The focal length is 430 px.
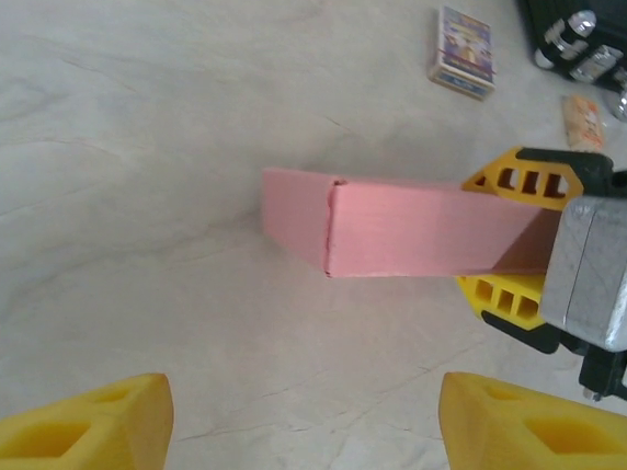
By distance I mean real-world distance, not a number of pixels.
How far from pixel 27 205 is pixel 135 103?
0.315 feet

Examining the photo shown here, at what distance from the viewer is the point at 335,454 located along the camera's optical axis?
9.44 inches

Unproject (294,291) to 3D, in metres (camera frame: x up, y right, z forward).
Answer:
(-0.036, -0.012, 0.270)

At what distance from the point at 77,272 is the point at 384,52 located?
31.2 centimetres

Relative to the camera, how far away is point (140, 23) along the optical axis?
0.313 m

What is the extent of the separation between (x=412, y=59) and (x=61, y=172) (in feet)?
1.017

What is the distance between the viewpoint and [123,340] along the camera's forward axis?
22.7cm

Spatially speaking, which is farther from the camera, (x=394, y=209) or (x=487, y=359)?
(x=487, y=359)

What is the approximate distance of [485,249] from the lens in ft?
0.685

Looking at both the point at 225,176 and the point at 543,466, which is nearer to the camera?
the point at 543,466

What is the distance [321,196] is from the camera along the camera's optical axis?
186 millimetres

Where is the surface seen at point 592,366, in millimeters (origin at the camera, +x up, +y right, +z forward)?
(-40, 84, 131)

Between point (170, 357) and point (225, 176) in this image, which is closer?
point (170, 357)

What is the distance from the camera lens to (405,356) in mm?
278

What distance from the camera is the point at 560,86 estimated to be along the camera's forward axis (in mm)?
463

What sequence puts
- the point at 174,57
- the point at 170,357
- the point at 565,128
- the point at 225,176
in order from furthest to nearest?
the point at 565,128
the point at 174,57
the point at 225,176
the point at 170,357

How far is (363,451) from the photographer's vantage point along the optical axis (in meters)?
0.246

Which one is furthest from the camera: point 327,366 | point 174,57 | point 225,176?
point 174,57

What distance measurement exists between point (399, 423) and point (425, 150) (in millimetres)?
212

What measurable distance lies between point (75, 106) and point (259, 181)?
0.416ft

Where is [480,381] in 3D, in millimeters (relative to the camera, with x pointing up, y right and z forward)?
(-29, 33, 85)

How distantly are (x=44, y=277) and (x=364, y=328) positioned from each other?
18.8cm

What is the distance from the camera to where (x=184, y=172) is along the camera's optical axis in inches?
10.93
